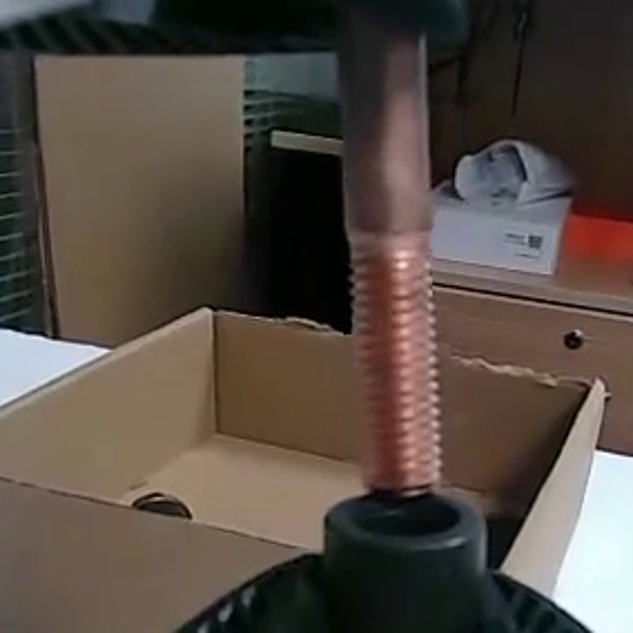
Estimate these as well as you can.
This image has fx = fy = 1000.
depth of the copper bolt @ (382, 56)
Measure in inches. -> Roughly 4.6 inches from the viewpoint.
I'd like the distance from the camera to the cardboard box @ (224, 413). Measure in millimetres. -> About 391 millimetres from the camera.
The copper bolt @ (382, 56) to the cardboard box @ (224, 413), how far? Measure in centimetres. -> That's roughly 28.6 centimetres.
